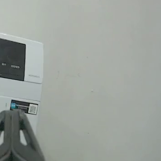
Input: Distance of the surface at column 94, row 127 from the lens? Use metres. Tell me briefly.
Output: 1.298 m.
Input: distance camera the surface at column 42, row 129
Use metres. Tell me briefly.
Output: 1.117 m, roughly.
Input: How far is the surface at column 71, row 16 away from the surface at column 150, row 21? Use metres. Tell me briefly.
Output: The distance is about 0.518 m.
